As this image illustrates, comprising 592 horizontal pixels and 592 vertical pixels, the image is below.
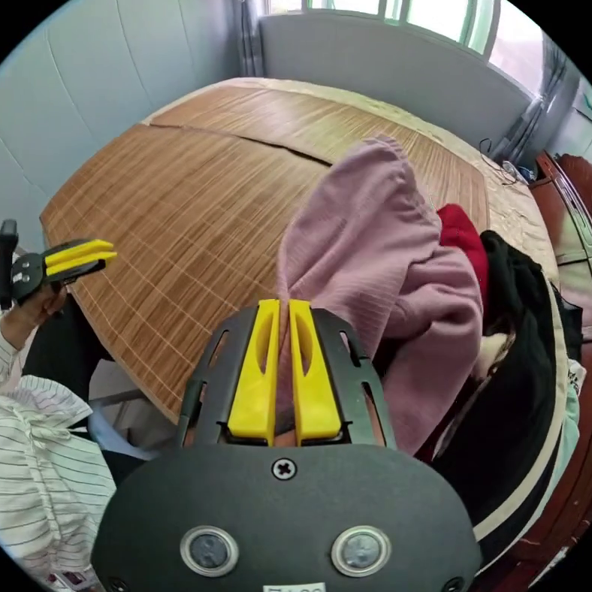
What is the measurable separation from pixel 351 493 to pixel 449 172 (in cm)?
125.2

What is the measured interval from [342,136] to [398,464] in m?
1.109

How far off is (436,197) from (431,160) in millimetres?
347

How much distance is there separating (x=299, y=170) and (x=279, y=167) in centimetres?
7.0

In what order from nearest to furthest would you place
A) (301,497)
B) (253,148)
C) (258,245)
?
(301,497)
(258,245)
(253,148)

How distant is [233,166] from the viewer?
0.661 meters

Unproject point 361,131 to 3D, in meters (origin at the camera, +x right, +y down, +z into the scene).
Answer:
(0.330, -0.823, 0.852)

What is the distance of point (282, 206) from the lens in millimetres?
589

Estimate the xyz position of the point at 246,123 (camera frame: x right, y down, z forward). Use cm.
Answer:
(-23.3, -85.5, 83.2)

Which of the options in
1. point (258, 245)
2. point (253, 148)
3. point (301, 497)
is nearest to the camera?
point (301, 497)

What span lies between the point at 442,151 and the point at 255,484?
1505 mm

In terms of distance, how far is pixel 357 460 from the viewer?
0.045 metres

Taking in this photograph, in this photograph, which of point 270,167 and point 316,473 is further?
point 270,167

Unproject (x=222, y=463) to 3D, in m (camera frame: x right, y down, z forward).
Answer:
(-0.020, 0.044, 0.043)

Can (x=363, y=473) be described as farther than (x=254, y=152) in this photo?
No

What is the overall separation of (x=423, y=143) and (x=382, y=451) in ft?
4.674

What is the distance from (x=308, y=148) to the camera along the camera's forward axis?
73.8 centimetres

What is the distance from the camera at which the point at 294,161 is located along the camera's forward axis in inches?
27.15

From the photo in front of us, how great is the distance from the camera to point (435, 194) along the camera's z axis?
682 millimetres

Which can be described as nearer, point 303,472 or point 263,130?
point 303,472

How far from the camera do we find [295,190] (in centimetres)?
62.1

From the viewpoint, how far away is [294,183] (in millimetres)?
635

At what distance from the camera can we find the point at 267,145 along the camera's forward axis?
28.81 inches
